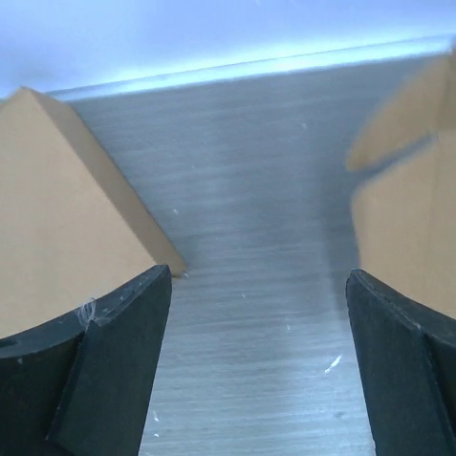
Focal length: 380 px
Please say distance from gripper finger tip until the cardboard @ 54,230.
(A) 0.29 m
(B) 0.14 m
A
